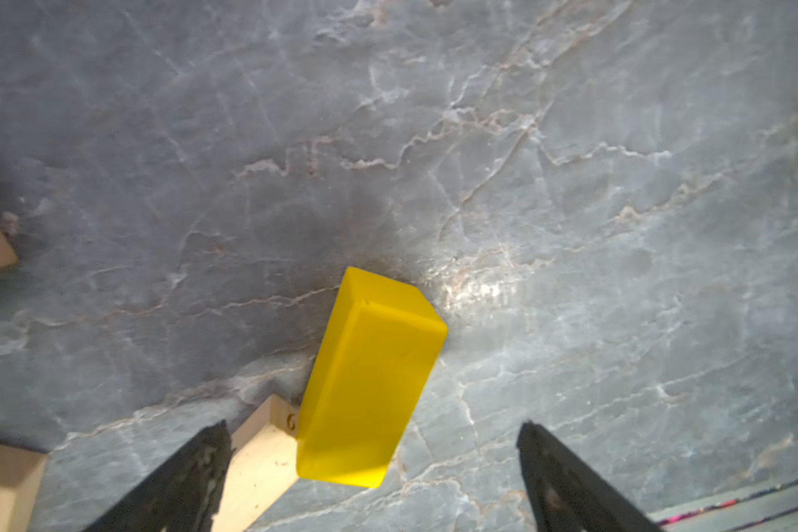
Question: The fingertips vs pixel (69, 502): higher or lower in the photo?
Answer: higher

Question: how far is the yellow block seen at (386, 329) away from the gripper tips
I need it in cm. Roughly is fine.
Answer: 4

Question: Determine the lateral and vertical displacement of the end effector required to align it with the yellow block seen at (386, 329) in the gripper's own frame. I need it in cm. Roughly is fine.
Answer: right 1, up 4

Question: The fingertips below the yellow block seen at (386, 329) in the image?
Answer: yes

